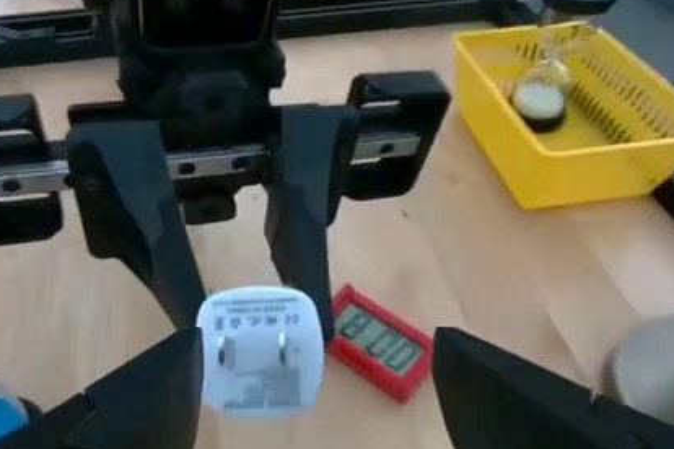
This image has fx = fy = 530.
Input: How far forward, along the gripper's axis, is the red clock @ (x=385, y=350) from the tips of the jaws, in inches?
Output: 5.5 inches from the fingertips.
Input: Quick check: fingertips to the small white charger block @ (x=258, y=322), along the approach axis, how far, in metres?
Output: Looks like 0.013 metres.
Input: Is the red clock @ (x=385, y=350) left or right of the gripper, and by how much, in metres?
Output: For the red clock @ (x=385, y=350): 0.050 metres right.
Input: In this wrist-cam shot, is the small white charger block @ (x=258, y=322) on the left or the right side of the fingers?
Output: The answer is left.
